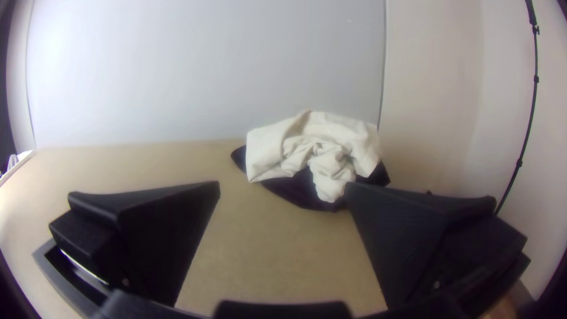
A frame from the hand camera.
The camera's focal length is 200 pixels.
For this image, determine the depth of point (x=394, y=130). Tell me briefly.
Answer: Point (x=394, y=130) sits about 796 millimeters away.
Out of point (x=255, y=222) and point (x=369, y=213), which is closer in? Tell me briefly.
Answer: Point (x=369, y=213) is closer to the camera.
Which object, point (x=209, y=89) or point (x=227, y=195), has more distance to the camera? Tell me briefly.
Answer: Point (x=209, y=89) is further.
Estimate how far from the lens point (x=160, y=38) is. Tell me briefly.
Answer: I'd say 512 millimeters.
